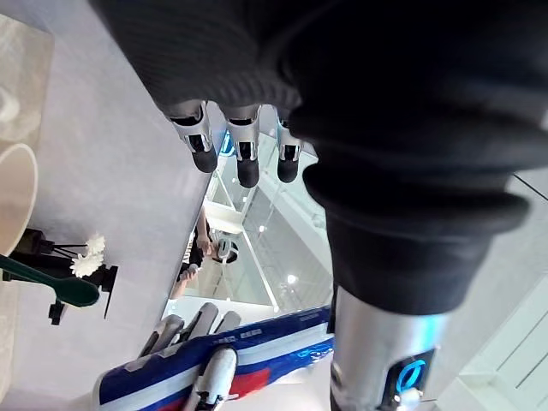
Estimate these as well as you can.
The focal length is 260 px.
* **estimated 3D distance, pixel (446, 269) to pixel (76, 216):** 61 cm.
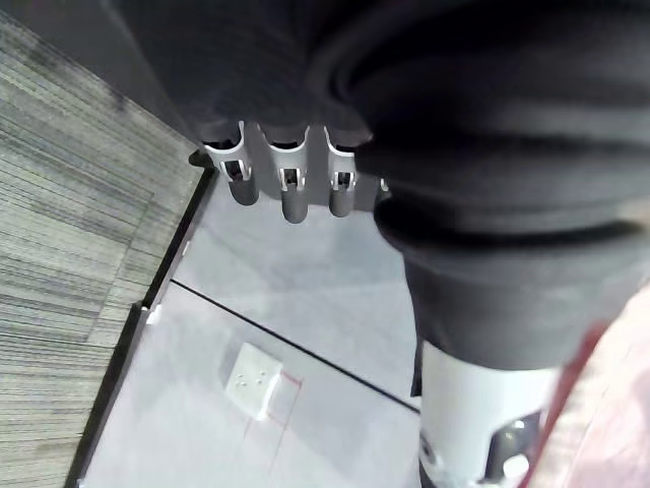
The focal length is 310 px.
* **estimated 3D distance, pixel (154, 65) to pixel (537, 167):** 9 cm.
